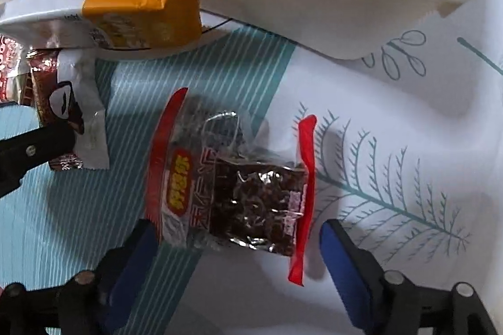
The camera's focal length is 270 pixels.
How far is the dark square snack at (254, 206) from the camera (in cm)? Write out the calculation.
Real size ≈ 4.0 cm
Opposite edges: (212, 200), (301, 213)
Apparent size = √((301 - 212)² + (213 - 200)²) = 90 px
Distance from the camera = focal length × real size / apparent size = 270 × 4.0 / 90 = 12.0 cm
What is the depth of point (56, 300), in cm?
6.0
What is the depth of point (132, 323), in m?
0.150
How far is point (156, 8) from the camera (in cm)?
8.5
